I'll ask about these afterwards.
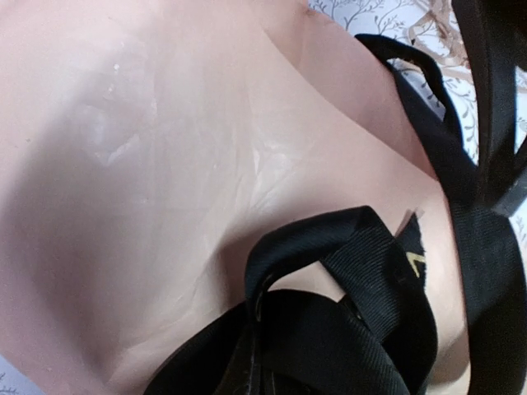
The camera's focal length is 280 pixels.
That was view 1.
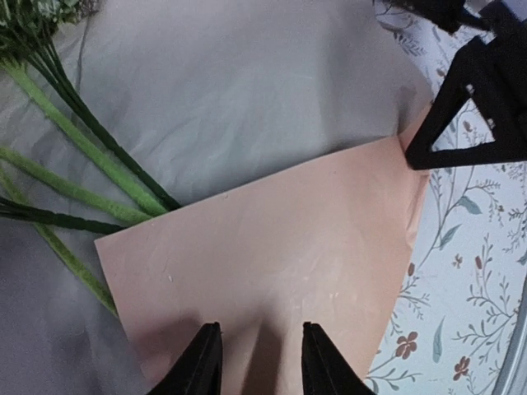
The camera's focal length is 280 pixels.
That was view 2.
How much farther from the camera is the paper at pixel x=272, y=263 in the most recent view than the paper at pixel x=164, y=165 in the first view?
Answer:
22mm
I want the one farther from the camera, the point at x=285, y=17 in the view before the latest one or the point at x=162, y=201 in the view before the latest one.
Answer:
the point at x=285, y=17 in the view before the latest one
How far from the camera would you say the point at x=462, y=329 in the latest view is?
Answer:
146mm
